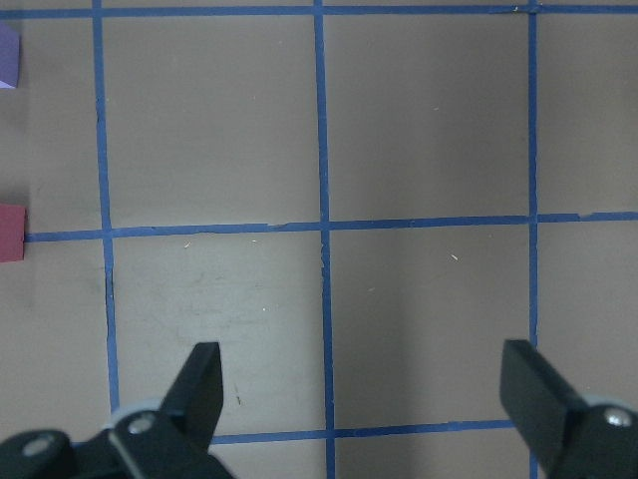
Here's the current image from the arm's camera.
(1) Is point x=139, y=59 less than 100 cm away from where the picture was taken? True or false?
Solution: True.
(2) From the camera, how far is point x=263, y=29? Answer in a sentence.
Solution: The estimated depth of point x=263, y=29 from the camera is 51.1 cm.
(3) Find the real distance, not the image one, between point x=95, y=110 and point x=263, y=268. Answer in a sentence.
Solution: The distance of point x=95, y=110 from point x=263, y=268 is about 25.1 cm.
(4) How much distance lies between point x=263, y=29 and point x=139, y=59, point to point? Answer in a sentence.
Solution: The estimated distance from point x=139, y=59 to point x=263, y=29 is 13.9 cm.
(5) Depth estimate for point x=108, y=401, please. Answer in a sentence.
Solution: Point x=108, y=401 lies at roughly 52.0 cm from the camera.
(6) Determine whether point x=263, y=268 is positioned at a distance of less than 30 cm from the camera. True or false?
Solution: False.
